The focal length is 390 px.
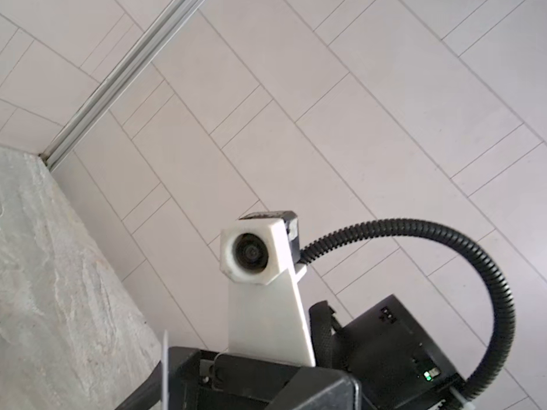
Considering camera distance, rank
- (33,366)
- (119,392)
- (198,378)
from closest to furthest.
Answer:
(198,378)
(33,366)
(119,392)

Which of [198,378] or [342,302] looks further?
[342,302]

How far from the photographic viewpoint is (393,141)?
752mm

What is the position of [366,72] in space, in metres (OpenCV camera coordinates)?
(0.144, -0.208, 0.762)

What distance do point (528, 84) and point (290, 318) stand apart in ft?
2.195

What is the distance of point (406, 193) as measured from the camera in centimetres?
74.7

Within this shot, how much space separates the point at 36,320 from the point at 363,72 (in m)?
0.652

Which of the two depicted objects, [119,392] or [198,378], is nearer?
[198,378]

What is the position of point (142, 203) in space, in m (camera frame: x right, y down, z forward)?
(-0.280, -0.003, 0.801)

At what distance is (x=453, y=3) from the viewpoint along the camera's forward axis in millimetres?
753

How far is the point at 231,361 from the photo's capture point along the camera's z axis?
0.214 metres

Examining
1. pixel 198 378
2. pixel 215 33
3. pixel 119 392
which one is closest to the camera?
pixel 198 378

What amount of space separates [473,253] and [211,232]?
601mm

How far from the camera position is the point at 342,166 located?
2.492 ft

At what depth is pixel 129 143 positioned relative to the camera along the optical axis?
80.9 cm

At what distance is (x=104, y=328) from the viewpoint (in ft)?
1.898

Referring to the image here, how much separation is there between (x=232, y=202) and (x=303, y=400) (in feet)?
2.037

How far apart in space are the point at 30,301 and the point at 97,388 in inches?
5.80

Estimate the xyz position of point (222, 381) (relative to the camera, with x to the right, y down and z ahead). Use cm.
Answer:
(-2.8, 9.1, 21.0)

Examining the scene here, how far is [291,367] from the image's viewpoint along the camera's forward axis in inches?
8.06

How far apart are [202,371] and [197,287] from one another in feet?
1.911

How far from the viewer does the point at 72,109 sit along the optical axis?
0.772 m

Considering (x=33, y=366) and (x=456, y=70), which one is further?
(x=456, y=70)
